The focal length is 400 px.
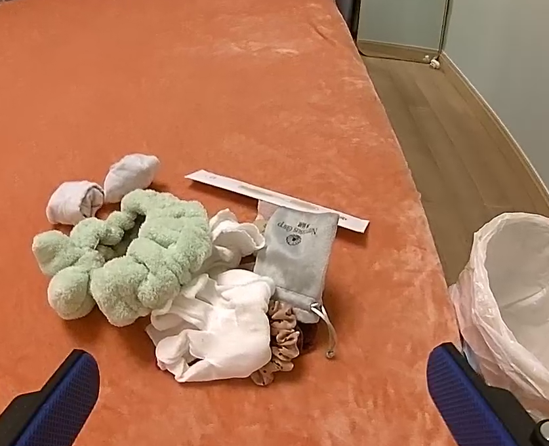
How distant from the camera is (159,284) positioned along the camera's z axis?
11.63 inches

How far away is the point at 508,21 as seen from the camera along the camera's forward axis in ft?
4.33

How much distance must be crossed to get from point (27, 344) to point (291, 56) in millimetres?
693

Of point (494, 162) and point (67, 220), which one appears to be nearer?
point (67, 220)

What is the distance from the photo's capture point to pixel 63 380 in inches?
3.62

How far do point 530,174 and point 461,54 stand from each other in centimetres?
83.5

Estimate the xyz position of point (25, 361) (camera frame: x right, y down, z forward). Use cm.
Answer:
(-23.8, 13.3, 31.8)

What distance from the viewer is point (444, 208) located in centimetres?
121.1

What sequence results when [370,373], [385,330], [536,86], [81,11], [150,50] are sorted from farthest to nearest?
1. [536,86]
2. [81,11]
3. [150,50]
4. [385,330]
5. [370,373]

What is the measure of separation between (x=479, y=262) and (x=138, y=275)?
1.060 ft

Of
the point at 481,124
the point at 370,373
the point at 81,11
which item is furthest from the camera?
the point at 481,124

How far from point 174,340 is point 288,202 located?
0.690 feet

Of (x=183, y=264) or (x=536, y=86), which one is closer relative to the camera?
(x=183, y=264)

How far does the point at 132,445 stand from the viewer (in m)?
0.28

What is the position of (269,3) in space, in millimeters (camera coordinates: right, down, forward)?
(-11, -628, 1038)

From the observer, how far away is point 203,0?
105.6 centimetres

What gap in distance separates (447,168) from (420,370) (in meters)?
1.17

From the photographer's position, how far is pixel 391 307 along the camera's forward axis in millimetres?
384

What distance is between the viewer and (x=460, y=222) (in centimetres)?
117.1

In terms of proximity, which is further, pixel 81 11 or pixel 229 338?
pixel 81 11

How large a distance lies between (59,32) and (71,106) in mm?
498

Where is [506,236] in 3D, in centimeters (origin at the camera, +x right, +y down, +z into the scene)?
(28.8, 1.5, 44.4)

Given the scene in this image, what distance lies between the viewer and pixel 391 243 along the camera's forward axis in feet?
1.46
